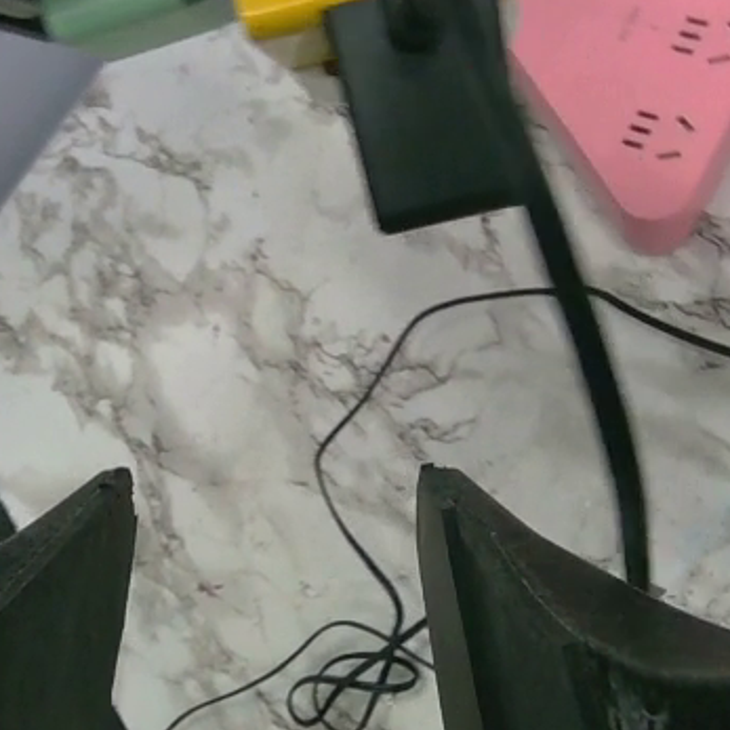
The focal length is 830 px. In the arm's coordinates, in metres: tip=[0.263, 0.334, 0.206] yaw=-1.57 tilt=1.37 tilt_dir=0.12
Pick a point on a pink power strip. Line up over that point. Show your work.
Pink power strip: at (653, 30)
Where the gripper would land: (577, 635)
Offset right in the picture ≈ 0.077 m
Offset up in the picture ≈ 0.214 m
Picture right, in the arm's axes = (cos(yaw), sin(yaw)) = (cos(-1.57), sin(-1.57)) = (0.001, -1.000)
Picture up, in the arm's axes = (-sin(yaw), cos(yaw)) = (1.000, 0.001)
Move = offset right × picture right + offset up × picture up = 0.077 × (0.001, -1.000) + 0.214 × (1.000, 0.001) = (0.214, -0.077) m
Goal = tip + move = (0.263, 0.334) + (0.214, -0.077) = (0.477, 0.257) m
Distance to move = √(0.214² + (-0.077)²) = 0.227 m
Lined up already (within 0.02 m)? 0.227 ≥ 0.02, so no
